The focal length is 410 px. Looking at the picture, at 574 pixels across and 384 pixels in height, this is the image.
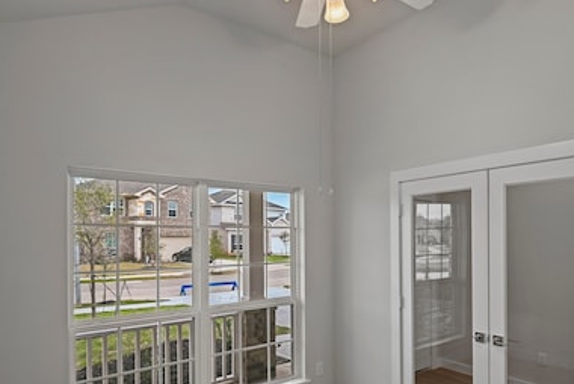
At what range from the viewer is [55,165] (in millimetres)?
2781

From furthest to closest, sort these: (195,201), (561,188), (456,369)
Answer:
(195,201) → (456,369) → (561,188)

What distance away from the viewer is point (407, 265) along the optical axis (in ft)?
10.1

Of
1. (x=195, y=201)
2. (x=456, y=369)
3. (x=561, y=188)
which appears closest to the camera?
(x=561, y=188)

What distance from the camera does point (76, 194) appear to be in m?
2.94

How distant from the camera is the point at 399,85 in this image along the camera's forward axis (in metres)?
3.31

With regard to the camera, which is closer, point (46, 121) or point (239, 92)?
point (46, 121)

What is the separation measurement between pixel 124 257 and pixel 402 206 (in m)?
2.08

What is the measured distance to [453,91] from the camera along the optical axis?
2858 mm

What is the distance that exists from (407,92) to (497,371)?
216 cm

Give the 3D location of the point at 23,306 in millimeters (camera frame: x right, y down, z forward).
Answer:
(-1523, 691, 2611)

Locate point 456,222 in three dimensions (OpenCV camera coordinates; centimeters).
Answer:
(121, 22, 274)

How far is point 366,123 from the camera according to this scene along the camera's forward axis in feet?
11.9

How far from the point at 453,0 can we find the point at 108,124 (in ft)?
8.32

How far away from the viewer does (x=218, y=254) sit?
340cm

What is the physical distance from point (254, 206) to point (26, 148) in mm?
1585

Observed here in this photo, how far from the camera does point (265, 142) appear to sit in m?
3.60

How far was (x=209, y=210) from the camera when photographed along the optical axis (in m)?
3.35

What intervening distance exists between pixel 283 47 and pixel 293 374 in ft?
9.61

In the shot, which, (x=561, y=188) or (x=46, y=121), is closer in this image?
(x=561, y=188)

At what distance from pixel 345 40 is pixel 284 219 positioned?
1.68 metres

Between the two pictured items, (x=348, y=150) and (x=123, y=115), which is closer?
(x=123, y=115)

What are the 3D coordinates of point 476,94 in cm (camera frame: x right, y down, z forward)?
(130, -66, 269)
